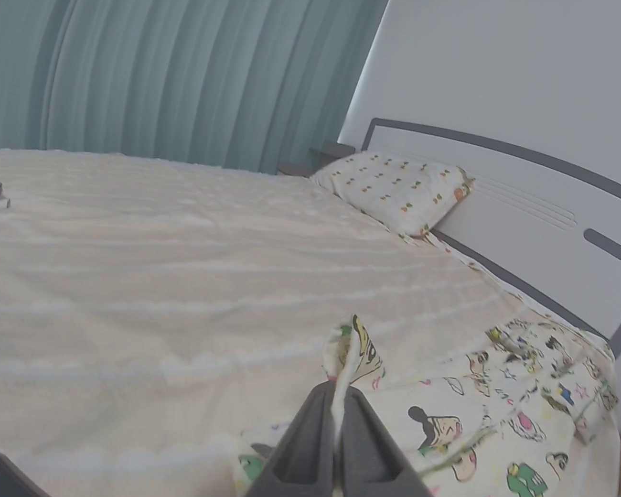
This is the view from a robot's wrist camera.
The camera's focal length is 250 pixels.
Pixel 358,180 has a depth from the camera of 102.5 cm.
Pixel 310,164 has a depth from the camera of 170.3 cm.
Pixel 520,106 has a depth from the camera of 65.3 cm.
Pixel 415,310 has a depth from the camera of 36.5 cm.
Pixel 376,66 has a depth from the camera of 132.3 cm.
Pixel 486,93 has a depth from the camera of 77.0 cm.
